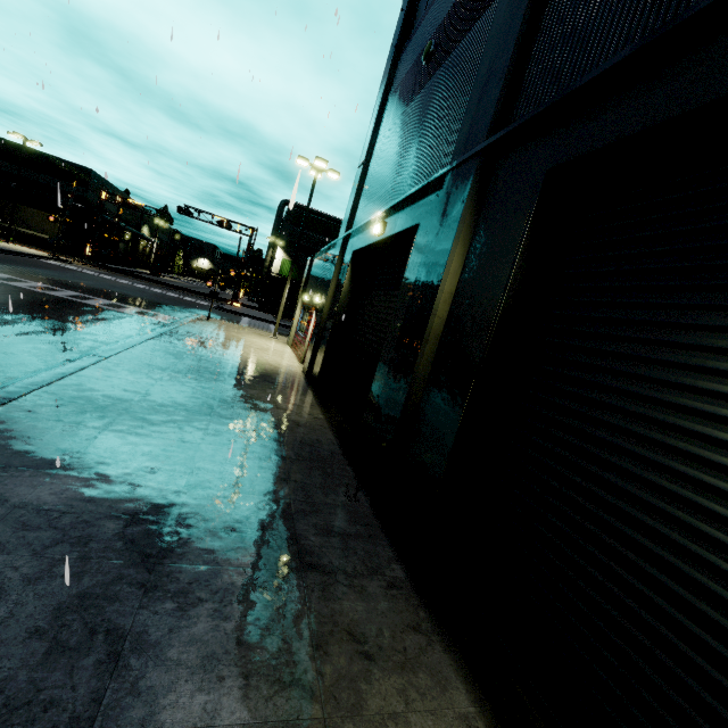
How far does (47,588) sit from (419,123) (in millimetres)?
9436

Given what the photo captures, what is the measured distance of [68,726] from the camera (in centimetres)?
187

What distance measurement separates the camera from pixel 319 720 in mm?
2223

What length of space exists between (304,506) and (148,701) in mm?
2506

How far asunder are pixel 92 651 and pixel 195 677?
2.12 ft

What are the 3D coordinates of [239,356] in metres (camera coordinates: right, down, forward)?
(-4.40, -0.26, 12.85)

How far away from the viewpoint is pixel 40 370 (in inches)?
273

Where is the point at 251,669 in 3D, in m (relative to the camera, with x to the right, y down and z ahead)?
(-0.74, 2.02, 2.41)

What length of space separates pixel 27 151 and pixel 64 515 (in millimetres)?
59531

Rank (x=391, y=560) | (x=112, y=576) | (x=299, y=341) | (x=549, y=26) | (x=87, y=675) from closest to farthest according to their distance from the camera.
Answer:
(x=87, y=675)
(x=112, y=576)
(x=391, y=560)
(x=549, y=26)
(x=299, y=341)

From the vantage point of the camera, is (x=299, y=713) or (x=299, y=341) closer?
(x=299, y=713)

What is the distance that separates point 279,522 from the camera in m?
4.06

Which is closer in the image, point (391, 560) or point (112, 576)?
point (112, 576)

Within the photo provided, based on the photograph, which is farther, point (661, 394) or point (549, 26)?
point (549, 26)

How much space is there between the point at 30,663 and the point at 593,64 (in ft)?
20.5

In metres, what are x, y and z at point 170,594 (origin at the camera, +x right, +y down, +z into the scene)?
(-1.48, 1.76, 2.78)

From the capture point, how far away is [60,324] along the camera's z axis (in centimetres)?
1111

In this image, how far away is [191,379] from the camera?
27.8 ft

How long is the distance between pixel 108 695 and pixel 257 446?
12.7ft

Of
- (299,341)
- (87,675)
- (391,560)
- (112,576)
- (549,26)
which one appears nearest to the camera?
(87,675)

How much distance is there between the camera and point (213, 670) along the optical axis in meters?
2.33

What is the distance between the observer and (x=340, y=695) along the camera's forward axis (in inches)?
94.7

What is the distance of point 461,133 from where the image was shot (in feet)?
17.5
